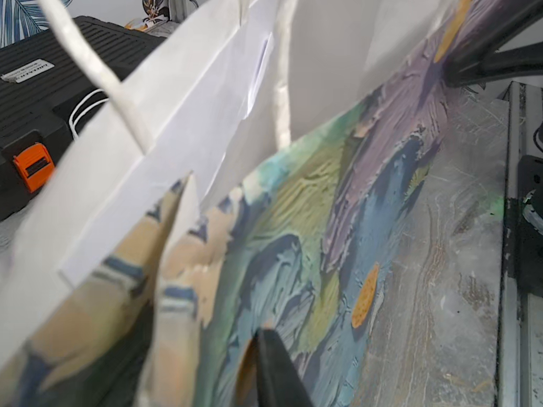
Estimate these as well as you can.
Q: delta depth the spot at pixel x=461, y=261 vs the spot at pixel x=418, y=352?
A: about 6.0 cm
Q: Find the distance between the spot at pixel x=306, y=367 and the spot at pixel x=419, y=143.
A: about 10.3 cm
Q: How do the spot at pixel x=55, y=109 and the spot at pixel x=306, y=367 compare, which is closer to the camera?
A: the spot at pixel x=306, y=367
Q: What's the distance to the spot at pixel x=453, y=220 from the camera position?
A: about 42.5 cm
